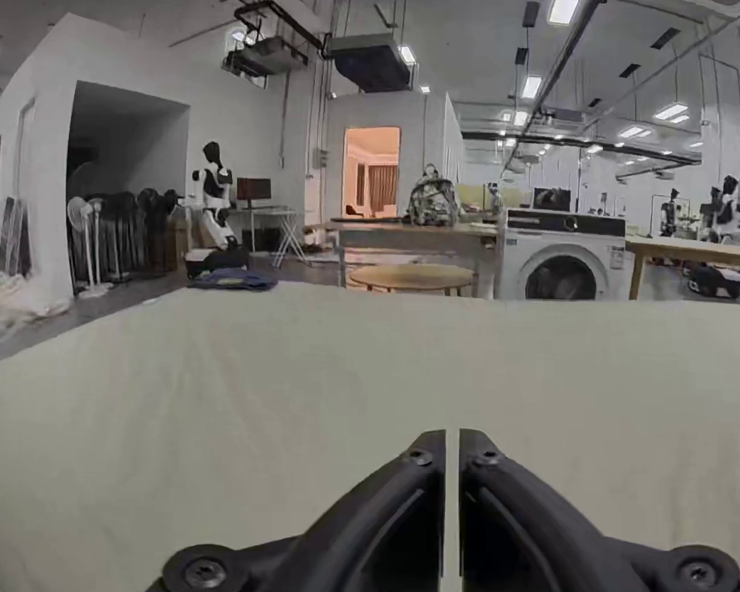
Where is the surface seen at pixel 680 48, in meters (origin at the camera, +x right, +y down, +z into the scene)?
(6.550, -5.660, 4.079)

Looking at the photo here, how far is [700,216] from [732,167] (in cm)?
161.1

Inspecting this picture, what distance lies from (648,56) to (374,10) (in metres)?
6.752

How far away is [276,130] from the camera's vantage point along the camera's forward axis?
5.942 metres

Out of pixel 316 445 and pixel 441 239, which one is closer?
pixel 316 445

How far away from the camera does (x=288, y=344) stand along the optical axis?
0.672 meters

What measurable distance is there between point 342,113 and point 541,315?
6646mm

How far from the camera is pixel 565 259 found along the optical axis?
4.568 ft

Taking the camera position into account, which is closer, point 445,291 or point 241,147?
point 445,291

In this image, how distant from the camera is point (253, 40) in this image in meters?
4.583

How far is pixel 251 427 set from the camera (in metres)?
0.419

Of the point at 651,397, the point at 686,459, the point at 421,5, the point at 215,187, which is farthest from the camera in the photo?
the point at 421,5

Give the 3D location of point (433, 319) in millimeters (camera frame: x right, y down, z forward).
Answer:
(154, 59, 830)

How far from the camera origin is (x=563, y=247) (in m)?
1.358

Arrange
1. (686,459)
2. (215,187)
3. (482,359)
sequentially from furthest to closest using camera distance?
(215,187), (482,359), (686,459)

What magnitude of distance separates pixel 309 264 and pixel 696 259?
454.9 centimetres

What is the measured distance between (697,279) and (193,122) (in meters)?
7.144

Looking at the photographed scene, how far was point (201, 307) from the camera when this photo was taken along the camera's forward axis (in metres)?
0.866

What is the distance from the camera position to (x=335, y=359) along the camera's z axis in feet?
2.012

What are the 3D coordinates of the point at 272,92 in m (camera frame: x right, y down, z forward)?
(-2.048, -3.803, 5.799)

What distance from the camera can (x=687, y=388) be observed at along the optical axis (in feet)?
1.326

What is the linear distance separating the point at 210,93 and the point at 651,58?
972.8 centimetres

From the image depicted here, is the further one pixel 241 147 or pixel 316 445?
pixel 241 147
